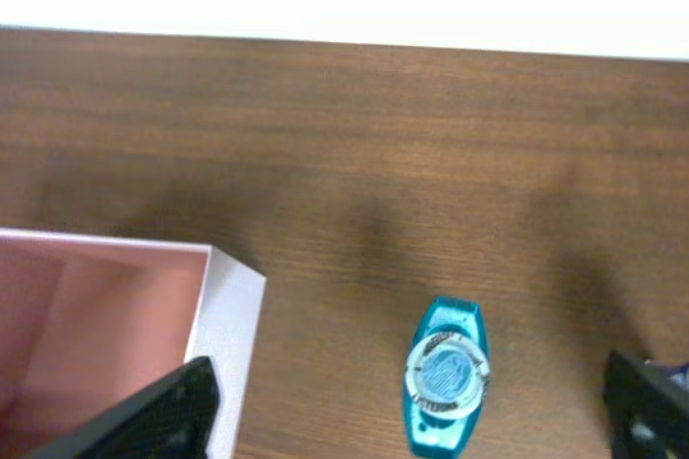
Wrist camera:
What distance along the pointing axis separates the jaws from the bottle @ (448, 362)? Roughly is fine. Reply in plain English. 5 cm in the pointing direction.
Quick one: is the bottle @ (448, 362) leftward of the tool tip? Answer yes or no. no
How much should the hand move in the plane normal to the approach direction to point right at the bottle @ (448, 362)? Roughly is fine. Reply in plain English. Go 2 cm to the right and 4 cm down.
